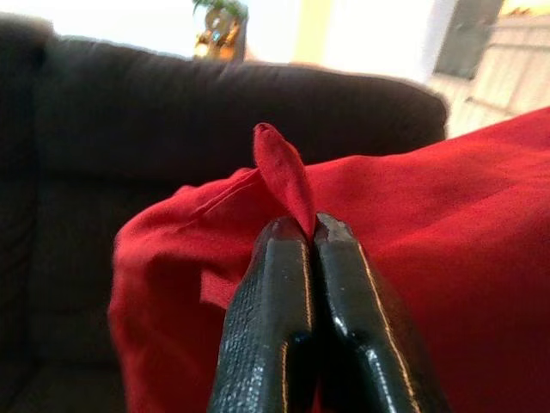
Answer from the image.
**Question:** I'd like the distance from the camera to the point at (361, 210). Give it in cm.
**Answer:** 12.6 cm

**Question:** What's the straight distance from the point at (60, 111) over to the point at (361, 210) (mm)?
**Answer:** 516 mm

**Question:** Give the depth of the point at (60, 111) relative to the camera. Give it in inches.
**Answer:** 19.4 in

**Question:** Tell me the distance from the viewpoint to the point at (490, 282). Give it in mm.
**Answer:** 93 mm

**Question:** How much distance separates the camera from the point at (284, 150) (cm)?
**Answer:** 10.1 cm

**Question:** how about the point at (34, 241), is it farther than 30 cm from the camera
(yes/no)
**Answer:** yes

